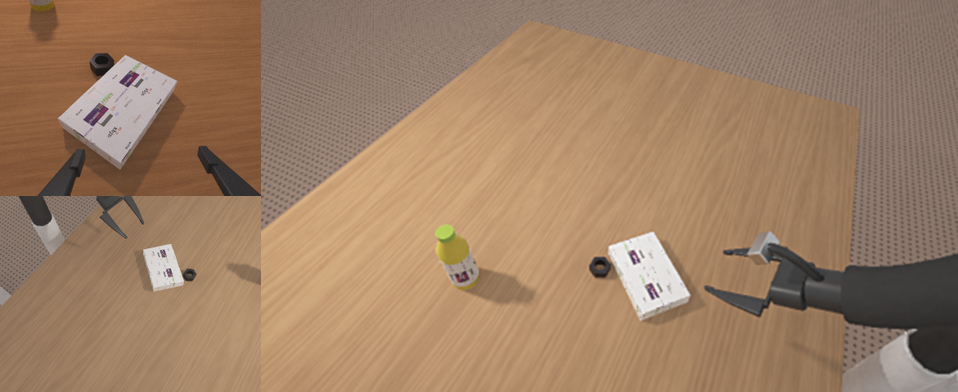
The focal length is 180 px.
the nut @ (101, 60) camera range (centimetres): 33.9
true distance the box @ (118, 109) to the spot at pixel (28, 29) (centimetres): 30.3
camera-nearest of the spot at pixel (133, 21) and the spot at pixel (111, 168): spot at pixel (111, 168)
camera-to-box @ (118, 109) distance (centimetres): 25.3
